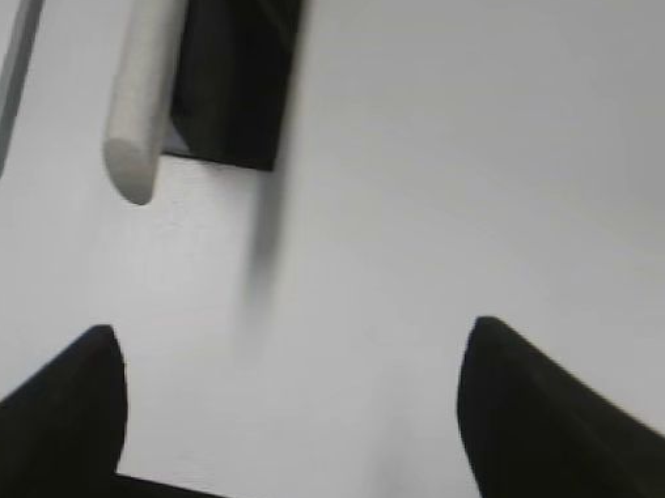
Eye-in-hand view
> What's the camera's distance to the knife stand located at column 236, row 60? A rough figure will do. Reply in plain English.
It's about 357 mm away.
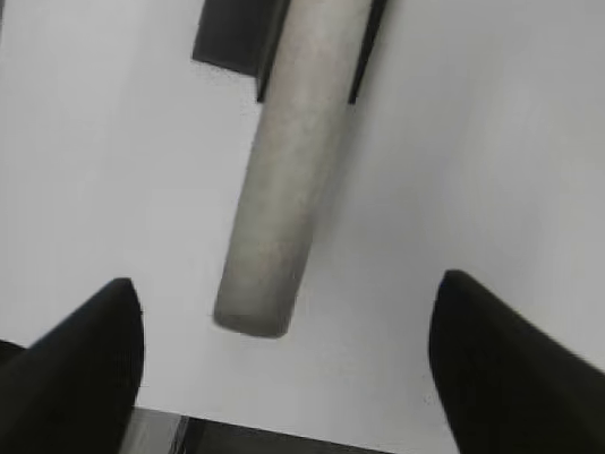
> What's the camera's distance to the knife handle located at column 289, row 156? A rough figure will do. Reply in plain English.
It's about 127 mm away.
